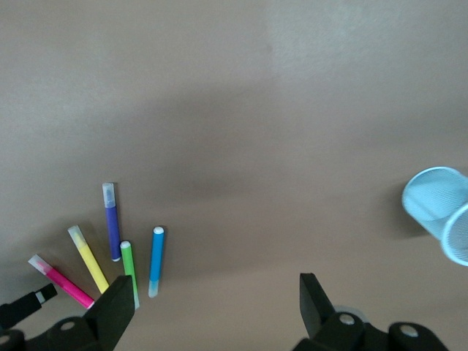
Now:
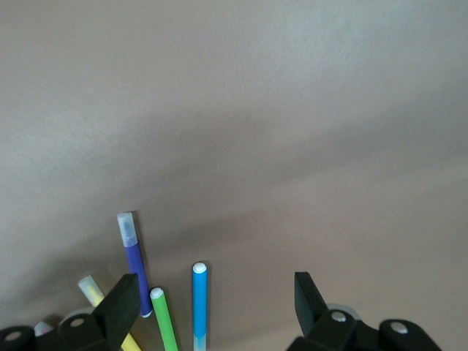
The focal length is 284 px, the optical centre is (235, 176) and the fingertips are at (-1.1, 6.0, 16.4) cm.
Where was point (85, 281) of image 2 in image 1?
[73, 228]
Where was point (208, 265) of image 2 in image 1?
[166, 229]
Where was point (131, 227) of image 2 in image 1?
[111, 194]
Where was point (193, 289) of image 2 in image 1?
[152, 245]
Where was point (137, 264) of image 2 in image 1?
[113, 221]
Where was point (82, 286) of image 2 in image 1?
[71, 232]
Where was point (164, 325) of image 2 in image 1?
[128, 269]
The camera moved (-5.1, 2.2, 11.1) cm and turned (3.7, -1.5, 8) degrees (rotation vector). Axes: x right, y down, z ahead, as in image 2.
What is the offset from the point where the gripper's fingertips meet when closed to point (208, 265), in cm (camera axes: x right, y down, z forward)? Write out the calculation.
Match in image 1: (166, 229)
Lens distortion: small
Corrected for the turn = (166, 229) rotated by (-3.7, 1.5, -8) degrees = (182, 257)
Disparity in x = 182 - 208 = -26 px
Pixels from centre = 182 - 235 = -53 px
Depth = (focal length × move right - pixels from centre × move ahead) / disparity = (284 × (-5.1) - (-53) × 11.1) / (-26) = (-1448.4 - (-588.3)) / (-26) = -860.1 / (-26) = 33.1 cm
Right of the camera = (x - centre x) × depth / focal length = (208 - 235) × 33.1 / 284 = -3.1 cm
Down from the camera = (y - centre y) × depth / focal length = (265 - 176) × 33.1 / 284 = 10.4 cm
Offset = (right, down, depth) - fingertips = (-3.1, 10.4, 33.1) - (-1.1, 6.0, 16.4) = (-2.0, 4.4, 16.7) cm
Between the fingers? no
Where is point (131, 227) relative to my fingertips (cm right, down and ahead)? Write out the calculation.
Match in image 1: (111, 194)
Lens distortion: small
Corrected for the turn = (111, 194) rotated by (-3.7, 1.5, -8) degrees = (124, 229)
Disparity in x = 124 - 131 = -7 px, too small to triangulate
Estimated depth ≈ 30.7 cm
Right of the camera ≈ -11.4 cm
Down from the camera ≈ 5.5 cm
Offset = (right, down, depth) - fingertips = (-11.4, 5.5, 30.7) - (-1.1, 6.0, 16.4) = (-10.3, -0.5, 14.3) cm
Between the fingers? no
